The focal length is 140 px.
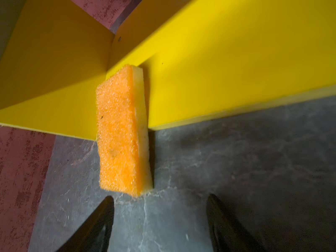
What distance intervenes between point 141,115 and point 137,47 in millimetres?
106

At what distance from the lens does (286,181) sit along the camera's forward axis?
0.080m

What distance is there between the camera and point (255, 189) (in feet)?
0.286

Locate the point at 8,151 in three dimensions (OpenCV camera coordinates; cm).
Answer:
(-48.4, 7.2, 39.6)

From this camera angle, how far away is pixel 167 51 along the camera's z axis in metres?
0.145

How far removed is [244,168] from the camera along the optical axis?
0.305ft

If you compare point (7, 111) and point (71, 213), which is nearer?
point (7, 111)

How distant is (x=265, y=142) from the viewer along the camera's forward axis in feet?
0.292

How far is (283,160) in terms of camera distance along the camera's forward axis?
0.082m

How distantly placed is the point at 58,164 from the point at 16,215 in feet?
0.733

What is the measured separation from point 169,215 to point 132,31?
0.753ft

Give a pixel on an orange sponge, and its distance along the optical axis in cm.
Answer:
[121,139], 13.7 cm

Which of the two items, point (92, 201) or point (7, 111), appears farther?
point (92, 201)

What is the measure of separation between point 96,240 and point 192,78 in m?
0.117

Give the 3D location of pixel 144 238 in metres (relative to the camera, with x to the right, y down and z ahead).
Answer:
(-0.022, 0.096, 0.130)

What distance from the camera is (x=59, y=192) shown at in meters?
0.304

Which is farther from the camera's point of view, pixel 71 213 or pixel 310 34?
pixel 71 213

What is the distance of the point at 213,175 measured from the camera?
103mm
